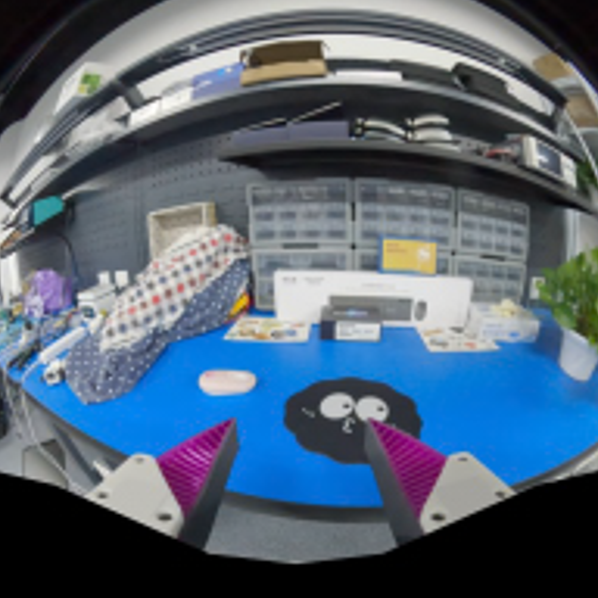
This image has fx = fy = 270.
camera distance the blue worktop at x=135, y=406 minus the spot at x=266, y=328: -32.0 centimetres
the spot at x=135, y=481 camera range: 7.0 centimetres
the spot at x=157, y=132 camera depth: 80.4 centimetres
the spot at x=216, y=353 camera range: 59.7 centimetres
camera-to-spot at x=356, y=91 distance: 60.0 centimetres
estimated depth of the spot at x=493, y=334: 57.9 centimetres
